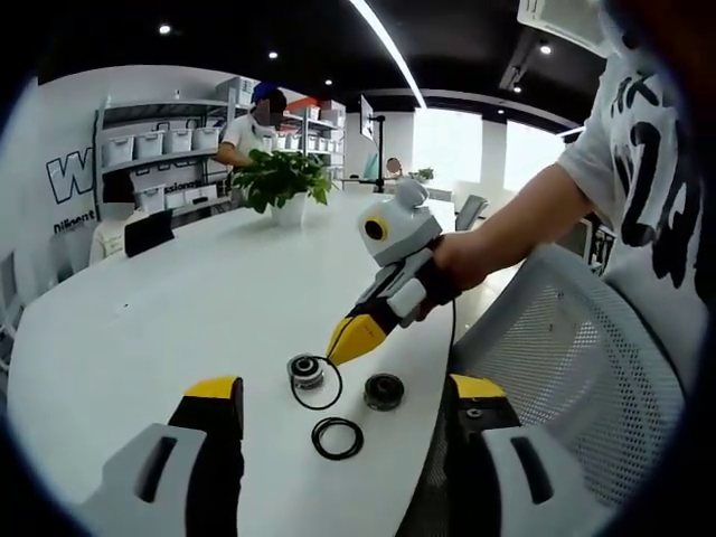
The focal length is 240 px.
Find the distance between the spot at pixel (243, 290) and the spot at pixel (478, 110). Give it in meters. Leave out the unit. 5.866
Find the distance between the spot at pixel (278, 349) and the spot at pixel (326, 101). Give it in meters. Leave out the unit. 5.163
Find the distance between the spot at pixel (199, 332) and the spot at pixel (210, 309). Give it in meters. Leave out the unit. 0.066
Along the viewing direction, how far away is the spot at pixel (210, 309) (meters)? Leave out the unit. 0.365
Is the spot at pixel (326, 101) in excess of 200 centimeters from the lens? yes
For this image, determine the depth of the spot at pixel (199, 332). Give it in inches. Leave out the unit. 12.1
